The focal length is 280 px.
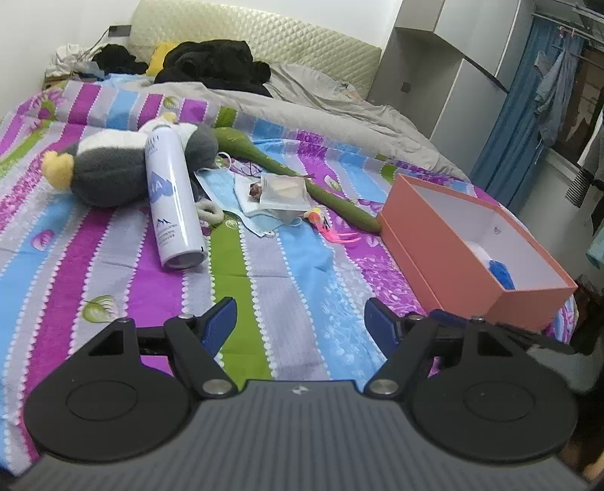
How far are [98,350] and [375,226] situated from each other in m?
0.52

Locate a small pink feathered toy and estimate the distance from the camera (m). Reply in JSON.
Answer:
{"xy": [324, 230], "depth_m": 0.491}

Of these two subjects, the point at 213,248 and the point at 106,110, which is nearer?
the point at 213,248

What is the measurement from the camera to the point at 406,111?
7.303ft

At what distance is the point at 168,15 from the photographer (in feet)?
4.32

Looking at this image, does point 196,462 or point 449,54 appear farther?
point 449,54

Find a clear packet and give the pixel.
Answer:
[283,188]

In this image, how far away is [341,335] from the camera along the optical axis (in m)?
0.32

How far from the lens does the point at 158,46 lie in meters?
1.37

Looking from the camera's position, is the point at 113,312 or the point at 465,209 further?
the point at 465,209

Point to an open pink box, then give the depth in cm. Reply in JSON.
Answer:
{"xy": [453, 257], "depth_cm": 34.9}

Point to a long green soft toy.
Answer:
(298, 174)

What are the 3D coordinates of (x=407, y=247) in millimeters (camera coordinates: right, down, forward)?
(180, 15, 457)

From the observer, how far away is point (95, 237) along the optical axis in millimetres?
322

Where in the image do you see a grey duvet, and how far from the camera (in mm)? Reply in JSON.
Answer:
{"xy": [339, 101], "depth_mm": 1115}

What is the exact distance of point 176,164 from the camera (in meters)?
0.36

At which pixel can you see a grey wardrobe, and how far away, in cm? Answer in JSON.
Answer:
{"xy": [453, 76], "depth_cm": 169.8}

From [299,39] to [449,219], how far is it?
1795 mm

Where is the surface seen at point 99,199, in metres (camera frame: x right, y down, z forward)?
(-0.288, -0.055, 0.327)

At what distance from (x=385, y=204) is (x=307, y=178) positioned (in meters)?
0.19

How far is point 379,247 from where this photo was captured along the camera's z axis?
50.2 centimetres

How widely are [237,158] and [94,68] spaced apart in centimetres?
130.0

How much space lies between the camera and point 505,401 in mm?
43
